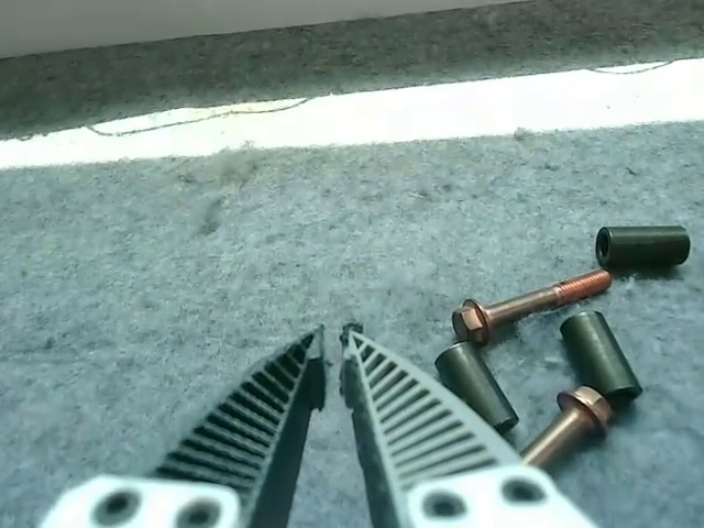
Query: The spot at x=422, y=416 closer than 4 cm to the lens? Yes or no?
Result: no
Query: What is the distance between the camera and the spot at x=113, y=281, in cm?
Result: 25.4 cm
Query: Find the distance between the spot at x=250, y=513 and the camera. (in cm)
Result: 7.3 cm
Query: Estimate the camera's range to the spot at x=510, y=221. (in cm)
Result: 25.7 cm
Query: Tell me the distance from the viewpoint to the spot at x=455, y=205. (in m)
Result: 0.268 m
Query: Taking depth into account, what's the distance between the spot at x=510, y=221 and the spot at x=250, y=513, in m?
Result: 0.216 m
